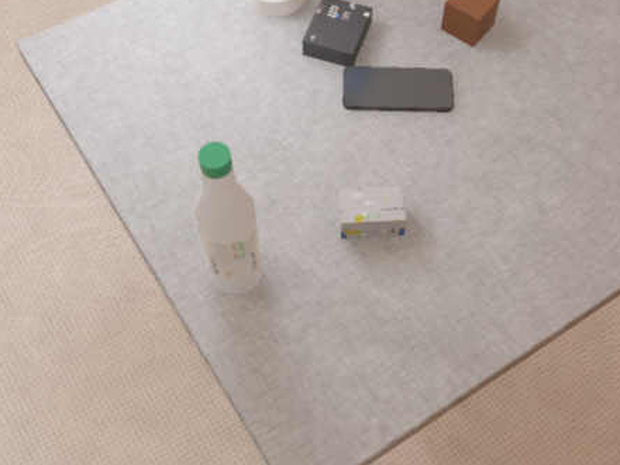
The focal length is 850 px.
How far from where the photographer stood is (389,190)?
0.979m

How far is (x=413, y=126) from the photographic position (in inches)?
42.19

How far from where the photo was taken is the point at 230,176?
0.792 meters

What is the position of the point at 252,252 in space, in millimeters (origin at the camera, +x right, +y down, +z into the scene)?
(-60, 21, 902)

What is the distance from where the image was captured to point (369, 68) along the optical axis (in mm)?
1108

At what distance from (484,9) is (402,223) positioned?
1.105ft

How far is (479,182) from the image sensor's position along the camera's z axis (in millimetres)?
1029

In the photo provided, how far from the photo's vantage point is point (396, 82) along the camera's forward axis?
109.6 cm

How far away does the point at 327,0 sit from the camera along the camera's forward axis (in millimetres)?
1140

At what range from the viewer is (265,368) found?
0.917 metres

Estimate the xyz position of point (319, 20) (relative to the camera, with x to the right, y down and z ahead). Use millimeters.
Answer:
(12, -283, 1123)

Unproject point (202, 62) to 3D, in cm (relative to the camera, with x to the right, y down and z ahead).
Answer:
(-14.2, -22.5, 112.7)

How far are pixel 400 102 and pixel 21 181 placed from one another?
1019 millimetres

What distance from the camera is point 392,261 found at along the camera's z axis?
0.978m
